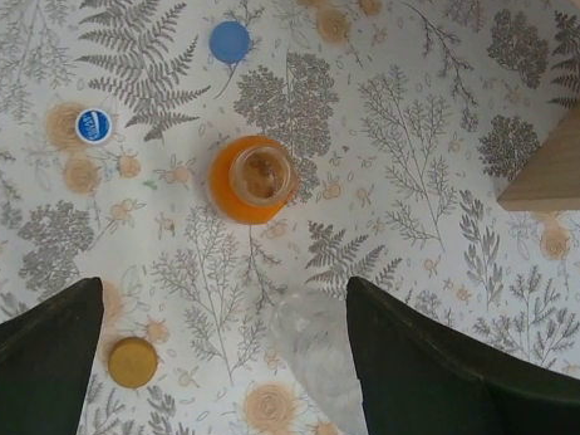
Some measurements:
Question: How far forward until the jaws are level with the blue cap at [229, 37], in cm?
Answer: roughly 30.3 cm

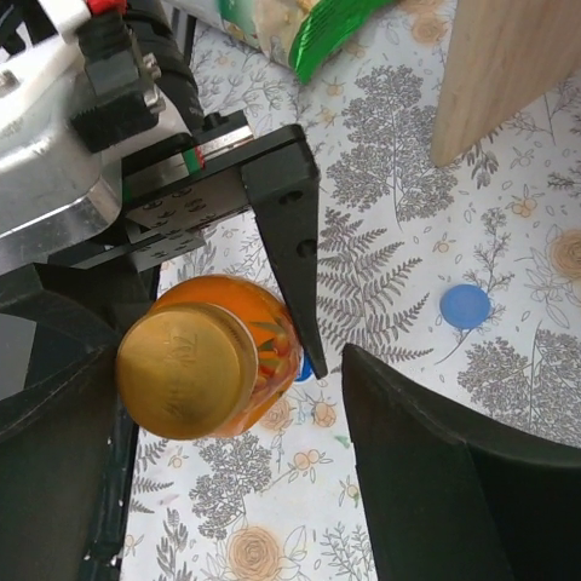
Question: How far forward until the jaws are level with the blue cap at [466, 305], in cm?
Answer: roughly 14.2 cm

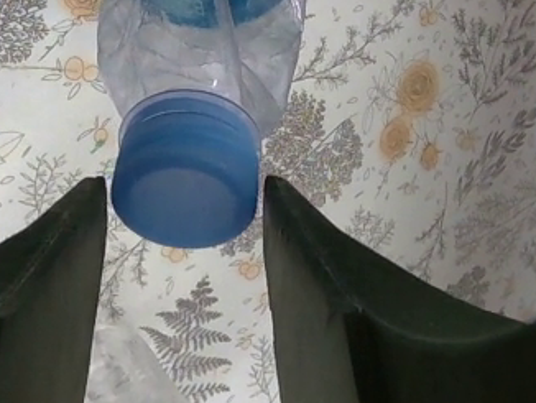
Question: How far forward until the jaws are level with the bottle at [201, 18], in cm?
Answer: roughly 4.7 cm

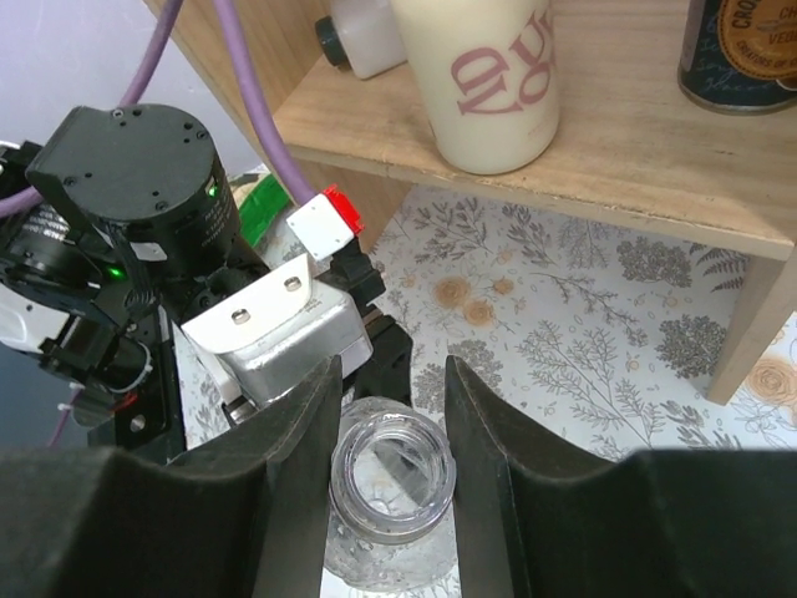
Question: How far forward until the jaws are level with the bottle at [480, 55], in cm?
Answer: roughly 15.6 cm

